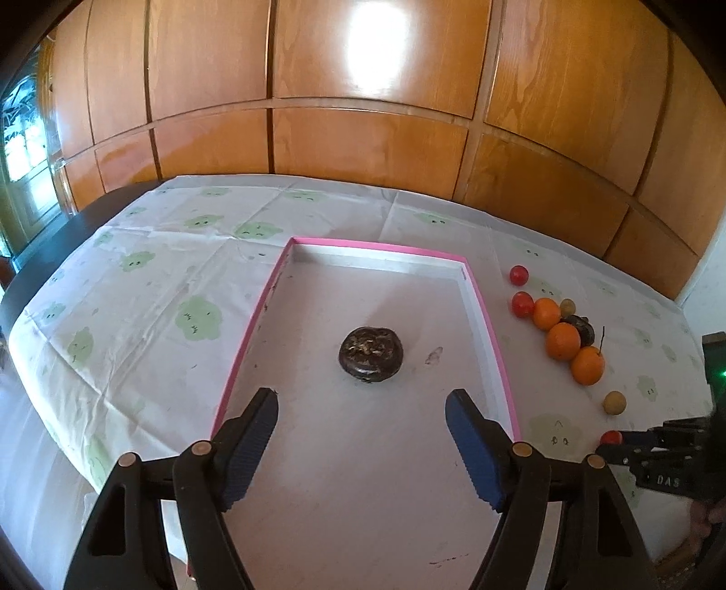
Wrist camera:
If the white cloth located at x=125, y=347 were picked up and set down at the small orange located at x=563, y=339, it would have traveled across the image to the right.
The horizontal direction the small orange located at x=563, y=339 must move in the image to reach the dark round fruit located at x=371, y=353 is left.
